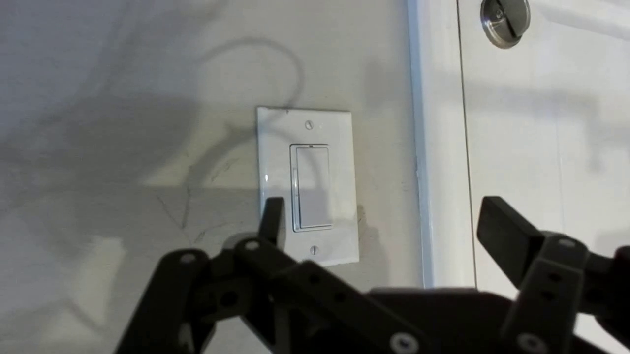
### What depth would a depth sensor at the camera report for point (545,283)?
The camera is separated from point (545,283) by 9.1 centimeters.

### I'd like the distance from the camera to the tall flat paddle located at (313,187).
From where the picture was taken, the tall flat paddle located at (313,187) is about 27.7 centimeters away.

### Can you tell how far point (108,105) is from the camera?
In camera coordinates, point (108,105) has a depth of 23.3 centimeters.

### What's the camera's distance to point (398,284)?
From where the picture was taken, point (398,284) is about 31.0 centimeters away.

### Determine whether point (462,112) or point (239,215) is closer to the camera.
Between point (462,112) and point (239,215), the one closer to the camera is point (239,215).

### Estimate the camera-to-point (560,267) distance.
Point (560,267) appears at a camera distance of 9.8 centimeters.

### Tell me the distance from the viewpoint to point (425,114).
Point (425,114) appears at a camera distance of 32.6 centimeters.

